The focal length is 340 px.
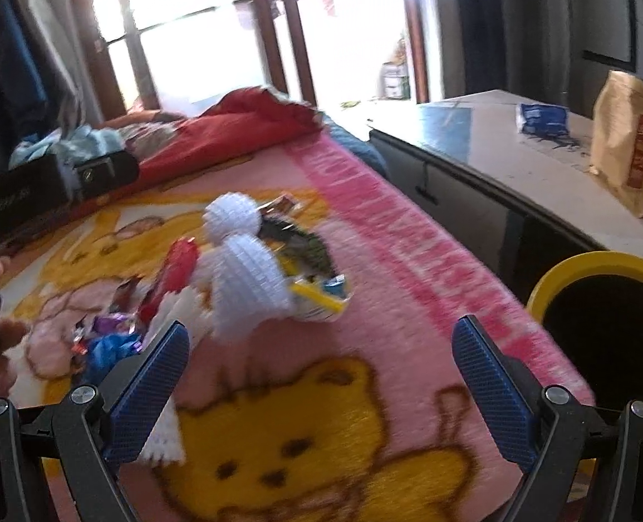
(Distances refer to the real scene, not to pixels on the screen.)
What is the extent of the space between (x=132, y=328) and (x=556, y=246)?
0.641 metres

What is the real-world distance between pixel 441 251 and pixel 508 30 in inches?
79.80

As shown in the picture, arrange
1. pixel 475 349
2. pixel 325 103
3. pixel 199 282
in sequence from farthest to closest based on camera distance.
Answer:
pixel 325 103
pixel 199 282
pixel 475 349

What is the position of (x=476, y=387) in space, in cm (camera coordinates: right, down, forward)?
(4.7, 4.0, 9.3)

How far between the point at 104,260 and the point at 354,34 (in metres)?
2.520

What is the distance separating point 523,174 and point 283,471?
71.1 centimetres

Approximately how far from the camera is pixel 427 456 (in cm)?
15.9

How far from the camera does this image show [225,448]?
0.180m

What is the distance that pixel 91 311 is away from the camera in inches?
11.60

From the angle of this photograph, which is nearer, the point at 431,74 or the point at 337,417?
the point at 337,417

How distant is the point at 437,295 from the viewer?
0.252 metres

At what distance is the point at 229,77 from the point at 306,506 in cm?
174.0

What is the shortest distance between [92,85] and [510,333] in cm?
172.3

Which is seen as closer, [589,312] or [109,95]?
[589,312]

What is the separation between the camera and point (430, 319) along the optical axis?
23.4cm

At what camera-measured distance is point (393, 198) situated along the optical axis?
36.6 cm

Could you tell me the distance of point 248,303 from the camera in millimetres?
215

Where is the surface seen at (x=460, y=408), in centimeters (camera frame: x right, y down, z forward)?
(8.1, 8.8, 17.7)

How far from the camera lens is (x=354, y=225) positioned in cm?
34.0

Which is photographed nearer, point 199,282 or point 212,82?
point 199,282

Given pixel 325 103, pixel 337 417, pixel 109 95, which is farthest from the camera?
pixel 325 103

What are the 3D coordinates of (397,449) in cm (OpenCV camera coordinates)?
(4.2, 10.5, 16.6)

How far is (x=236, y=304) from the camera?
0.217 meters
